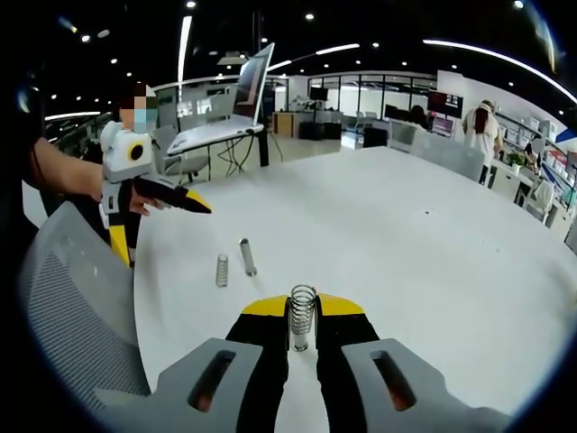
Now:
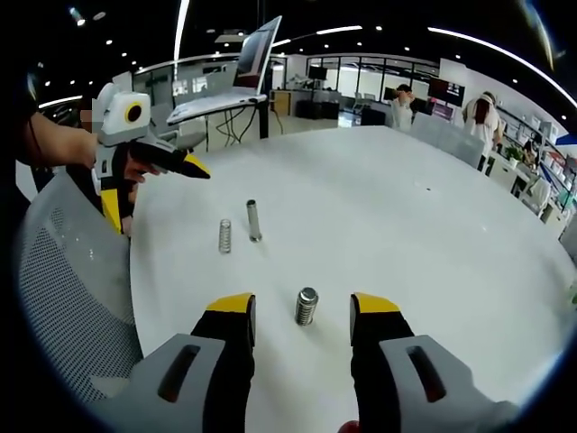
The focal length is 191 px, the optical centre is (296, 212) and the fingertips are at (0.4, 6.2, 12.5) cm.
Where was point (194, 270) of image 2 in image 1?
[194, 301]
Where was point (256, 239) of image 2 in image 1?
[251, 274]
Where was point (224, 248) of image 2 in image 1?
[221, 282]
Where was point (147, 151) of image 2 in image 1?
[150, 187]
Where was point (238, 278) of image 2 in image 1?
[234, 309]
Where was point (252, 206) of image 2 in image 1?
[245, 245]
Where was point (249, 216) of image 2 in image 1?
[243, 254]
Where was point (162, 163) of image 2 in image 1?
[165, 199]
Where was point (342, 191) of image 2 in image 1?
[338, 223]
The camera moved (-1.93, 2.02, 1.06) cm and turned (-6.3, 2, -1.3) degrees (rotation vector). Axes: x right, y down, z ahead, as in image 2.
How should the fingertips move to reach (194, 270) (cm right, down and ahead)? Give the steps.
Same point in image 1: (194, 301)
Lens distortion: too large to triangulate
Depth by eye ≈ 19.9 cm
Right of the camera ≈ -12.4 cm
Down from the camera ≈ 6.9 cm
From the fingertips = (right, down, depth) − fingertips = (-12.4, 6.9, 19.9) − (0.4, 6.2, 12.5) = (-12.8, 0.7, 7.4) cm
If I closed now, would that point be between the fingertips? no
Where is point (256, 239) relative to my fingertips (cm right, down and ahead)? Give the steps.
Same point in image 1: (251, 274)
Lens distortion: too large to triangulate
Depth by eye ≈ 24.6 cm
Right of the camera = (x − centre x) × depth ÷ focal length = (256 − 296) × 24.6 ÷ 191 = -5.2 cm
Down from the camera = (y − centre y) × depth ÷ focal length = (239 − 212) × 24.6 ÷ 191 = 3.5 cm
From the fingertips = (right, down, depth) − fingertips = (-5.2, 3.5, 24.6) − (0.4, 6.2, 12.5) = (-5.6, -2.7, 12.1) cm
If I closed now, would that point be between the fingertips? no
